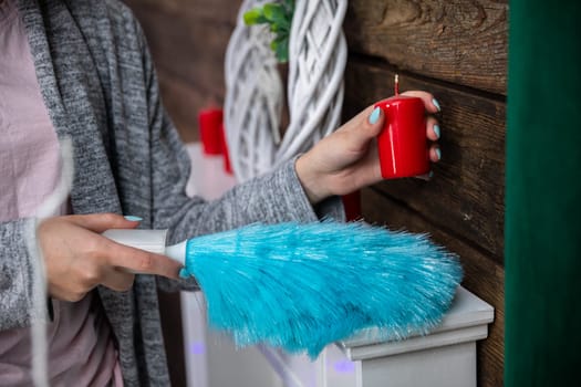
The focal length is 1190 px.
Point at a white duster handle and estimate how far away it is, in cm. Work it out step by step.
Position in the image: (148, 242)
Opposite edges: (103, 232), (185, 252)
Size in the image = √((185 − 103)² + (252 − 232)²) = 84 px
Physical size ≈ 9.0 cm
Depth = focal length × physical size ÷ size in the image = 1190 × 9.0 ÷ 84 = 127.5 cm
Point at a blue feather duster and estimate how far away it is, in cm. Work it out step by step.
Position in the image: (320, 283)
Opposite edges: (183, 274), (457, 283)
Size in the image = √((457 − 183)² + (283 − 274)²) = 274 px
Physical size ≈ 29.6 cm
Depth = focal length × physical size ÷ size in the image = 1190 × 29.6 ÷ 274 = 128.6 cm
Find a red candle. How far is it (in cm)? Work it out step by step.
Position in the image: (403, 137)
Opposite edges: (396, 77), (404, 176)
Size in the image = √((404 − 396)² + (176 − 77)²) = 99 px
Physical size ≈ 11.3 cm
Depth = focal length × physical size ÷ size in the image = 1190 × 11.3 ÷ 99 = 135.8 cm
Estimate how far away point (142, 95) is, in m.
1.591
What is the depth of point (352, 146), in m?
1.401
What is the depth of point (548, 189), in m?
1.183
